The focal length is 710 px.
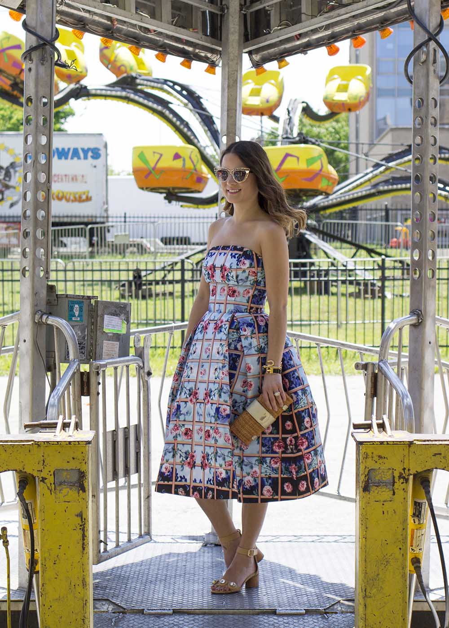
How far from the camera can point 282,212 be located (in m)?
3.63

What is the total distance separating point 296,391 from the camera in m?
3.52

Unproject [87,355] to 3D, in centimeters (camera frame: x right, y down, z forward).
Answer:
(-76, 23, 396)

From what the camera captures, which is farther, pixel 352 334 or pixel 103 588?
pixel 352 334

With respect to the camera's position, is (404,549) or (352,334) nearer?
(404,549)

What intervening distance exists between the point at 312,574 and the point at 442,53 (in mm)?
2849

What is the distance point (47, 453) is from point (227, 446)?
1130 millimetres

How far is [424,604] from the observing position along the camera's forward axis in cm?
345

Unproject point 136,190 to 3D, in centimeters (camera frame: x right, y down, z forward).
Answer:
(-541, -760, 4403)

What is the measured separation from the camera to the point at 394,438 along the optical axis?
2525mm

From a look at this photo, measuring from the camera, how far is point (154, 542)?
448 cm

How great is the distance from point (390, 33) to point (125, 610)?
380cm

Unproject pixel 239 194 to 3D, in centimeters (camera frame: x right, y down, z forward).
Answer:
(7, -60, 360)

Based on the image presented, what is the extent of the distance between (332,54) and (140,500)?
3.31 meters

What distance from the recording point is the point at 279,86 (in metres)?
16.4

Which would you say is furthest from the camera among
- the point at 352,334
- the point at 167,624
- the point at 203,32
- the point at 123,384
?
the point at 352,334

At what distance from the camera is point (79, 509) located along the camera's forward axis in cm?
249

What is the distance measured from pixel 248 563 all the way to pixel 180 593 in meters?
0.39

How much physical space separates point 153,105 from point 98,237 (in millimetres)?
13704

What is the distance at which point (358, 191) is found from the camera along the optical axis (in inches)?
820

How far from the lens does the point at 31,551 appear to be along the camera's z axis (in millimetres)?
2518

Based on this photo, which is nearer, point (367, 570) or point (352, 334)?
point (367, 570)

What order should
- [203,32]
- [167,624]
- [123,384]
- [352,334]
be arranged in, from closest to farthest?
1. [167,624]
2. [203,32]
3. [123,384]
4. [352,334]
